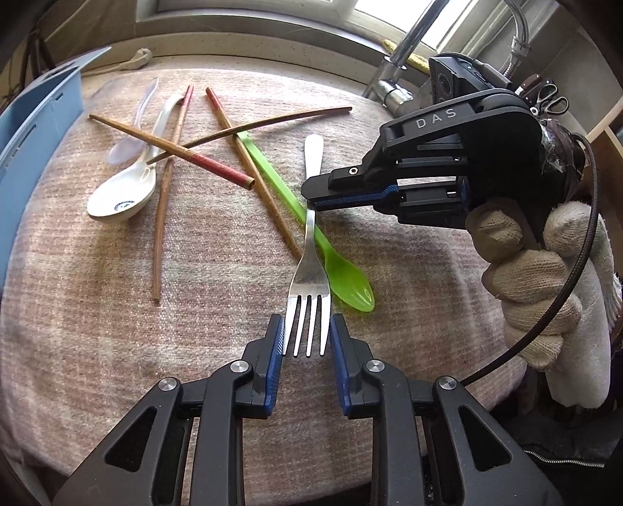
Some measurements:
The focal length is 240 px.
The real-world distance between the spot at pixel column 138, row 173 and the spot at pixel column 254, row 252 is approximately 0.101 metres.
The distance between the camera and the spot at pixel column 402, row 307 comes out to 0.154 metres.
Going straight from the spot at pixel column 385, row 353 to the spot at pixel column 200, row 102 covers 0.267 metres.
